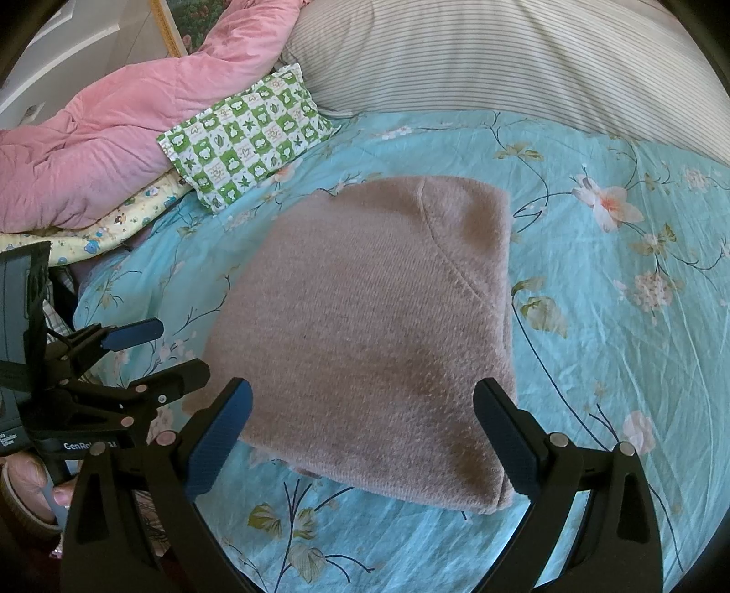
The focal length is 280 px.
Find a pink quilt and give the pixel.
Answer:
(114, 137)

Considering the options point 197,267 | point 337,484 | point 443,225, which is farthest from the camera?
point 197,267

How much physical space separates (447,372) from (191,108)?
1.848 ft

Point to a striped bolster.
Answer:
(525, 59)

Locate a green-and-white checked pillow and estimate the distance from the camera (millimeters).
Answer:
[247, 137], 428 millimeters

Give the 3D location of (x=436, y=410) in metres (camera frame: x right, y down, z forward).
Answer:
(0.036, 0.050, 0.128)

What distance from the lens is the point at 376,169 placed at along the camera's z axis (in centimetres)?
39.7

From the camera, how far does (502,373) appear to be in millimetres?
125

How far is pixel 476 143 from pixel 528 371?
0.349 meters

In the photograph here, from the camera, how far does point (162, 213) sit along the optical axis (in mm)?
461

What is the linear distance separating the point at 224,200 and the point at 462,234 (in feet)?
1.476

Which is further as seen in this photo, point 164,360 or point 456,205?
point 164,360

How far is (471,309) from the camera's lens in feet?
0.480

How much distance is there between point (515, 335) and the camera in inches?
7.11

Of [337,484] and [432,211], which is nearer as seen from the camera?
[337,484]

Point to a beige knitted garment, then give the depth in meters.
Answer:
[365,338], 0.159 meters

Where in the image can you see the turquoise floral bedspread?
(616, 319)

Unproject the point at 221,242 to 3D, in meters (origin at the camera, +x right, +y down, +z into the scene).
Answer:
(-0.216, -0.097, 0.390)

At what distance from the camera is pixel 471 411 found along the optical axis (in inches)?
4.77

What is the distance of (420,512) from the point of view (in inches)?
4.94

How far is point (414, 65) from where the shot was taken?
39.2 centimetres

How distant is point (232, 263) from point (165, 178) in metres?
0.312
